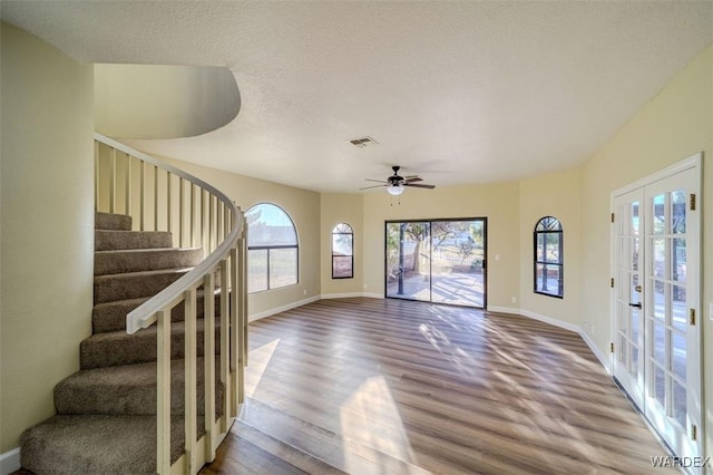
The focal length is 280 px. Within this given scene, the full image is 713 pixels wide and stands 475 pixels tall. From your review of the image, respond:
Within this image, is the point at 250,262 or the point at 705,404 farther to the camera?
the point at 250,262

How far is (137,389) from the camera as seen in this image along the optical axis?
1842mm

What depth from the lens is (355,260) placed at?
782 centimetres

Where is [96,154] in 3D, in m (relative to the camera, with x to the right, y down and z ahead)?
(-2.58, -0.82, 2.80)

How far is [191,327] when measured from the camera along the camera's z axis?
162 centimetres

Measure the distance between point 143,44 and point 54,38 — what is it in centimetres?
56

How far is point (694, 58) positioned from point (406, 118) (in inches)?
78.3

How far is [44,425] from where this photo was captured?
1.77 m

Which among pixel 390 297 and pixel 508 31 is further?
pixel 390 297

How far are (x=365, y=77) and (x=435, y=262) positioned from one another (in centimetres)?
553

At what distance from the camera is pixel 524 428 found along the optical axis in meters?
2.33

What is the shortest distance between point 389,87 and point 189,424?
2667mm

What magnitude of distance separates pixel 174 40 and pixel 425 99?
1.86 metres

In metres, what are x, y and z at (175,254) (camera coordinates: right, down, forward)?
(-1.99, 0.19, 3.10)

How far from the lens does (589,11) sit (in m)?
1.48

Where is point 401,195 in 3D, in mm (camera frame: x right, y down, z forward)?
(1168, -1081, 7305)

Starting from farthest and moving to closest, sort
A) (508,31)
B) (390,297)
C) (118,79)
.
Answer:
(390,297), (118,79), (508,31)

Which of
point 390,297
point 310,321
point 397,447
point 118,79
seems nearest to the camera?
point 397,447

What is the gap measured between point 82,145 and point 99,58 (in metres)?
0.64

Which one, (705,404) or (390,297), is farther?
(390,297)

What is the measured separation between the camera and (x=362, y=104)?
2523 millimetres

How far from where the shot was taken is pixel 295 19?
1564 mm

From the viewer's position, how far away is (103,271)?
255cm
